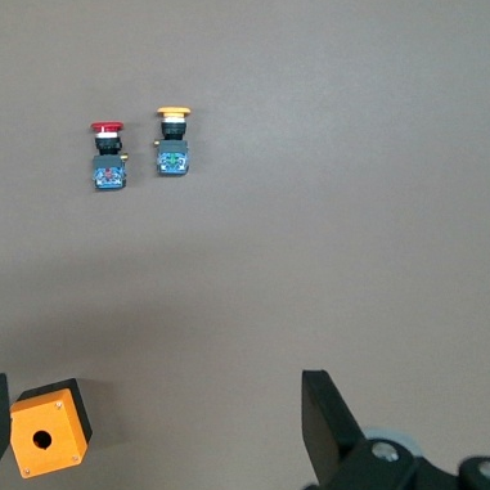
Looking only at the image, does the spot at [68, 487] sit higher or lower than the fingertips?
lower
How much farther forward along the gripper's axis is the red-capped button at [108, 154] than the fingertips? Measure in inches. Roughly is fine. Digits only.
17
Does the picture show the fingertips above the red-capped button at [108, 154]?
no
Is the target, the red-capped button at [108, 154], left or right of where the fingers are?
left
